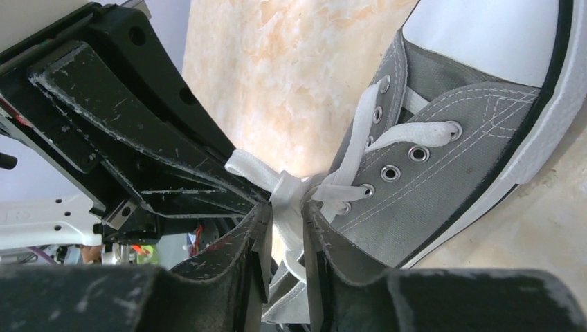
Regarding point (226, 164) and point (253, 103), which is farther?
point (253, 103)

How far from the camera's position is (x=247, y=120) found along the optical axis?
379mm

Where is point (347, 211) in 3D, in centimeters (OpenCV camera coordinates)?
(2.9, 2.4, 16.3)

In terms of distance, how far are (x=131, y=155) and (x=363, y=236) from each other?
13.1 cm

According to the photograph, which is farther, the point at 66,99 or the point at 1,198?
the point at 1,198

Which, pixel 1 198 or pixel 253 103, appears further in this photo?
pixel 1 198

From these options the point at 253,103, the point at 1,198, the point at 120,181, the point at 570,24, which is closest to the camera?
the point at 570,24

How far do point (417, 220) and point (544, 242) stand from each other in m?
0.055

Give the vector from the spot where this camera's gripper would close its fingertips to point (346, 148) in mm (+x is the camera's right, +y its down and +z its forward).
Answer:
(35, -32, 26)

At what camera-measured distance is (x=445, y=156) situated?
133 millimetres

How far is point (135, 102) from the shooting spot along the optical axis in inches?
5.03

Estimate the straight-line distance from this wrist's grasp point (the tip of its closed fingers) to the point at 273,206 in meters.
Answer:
0.008

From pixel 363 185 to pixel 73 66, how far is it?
0.135 m

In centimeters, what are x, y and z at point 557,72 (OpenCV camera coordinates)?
(9.7, -3.5, 10.9)

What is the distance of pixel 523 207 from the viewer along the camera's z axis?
142 millimetres

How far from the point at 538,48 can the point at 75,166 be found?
0.644 ft

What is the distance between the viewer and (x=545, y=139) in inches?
4.69

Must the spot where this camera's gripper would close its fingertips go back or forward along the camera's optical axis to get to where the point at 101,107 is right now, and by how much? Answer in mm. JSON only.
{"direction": "back", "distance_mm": 30}

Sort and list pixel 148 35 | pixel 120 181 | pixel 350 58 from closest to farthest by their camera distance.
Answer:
pixel 148 35
pixel 120 181
pixel 350 58

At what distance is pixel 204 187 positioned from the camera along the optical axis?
161 mm

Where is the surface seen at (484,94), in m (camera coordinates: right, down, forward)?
(0.076, -0.029, 0.118)

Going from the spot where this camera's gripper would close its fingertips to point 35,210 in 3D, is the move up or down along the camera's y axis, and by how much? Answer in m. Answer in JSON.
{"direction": "down", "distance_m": 0.032}

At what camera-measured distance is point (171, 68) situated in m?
0.141

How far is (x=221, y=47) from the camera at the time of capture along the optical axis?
45.1 cm

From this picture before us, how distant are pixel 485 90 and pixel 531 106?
18mm

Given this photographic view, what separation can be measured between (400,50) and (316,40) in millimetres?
140

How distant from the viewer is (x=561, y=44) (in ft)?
0.349
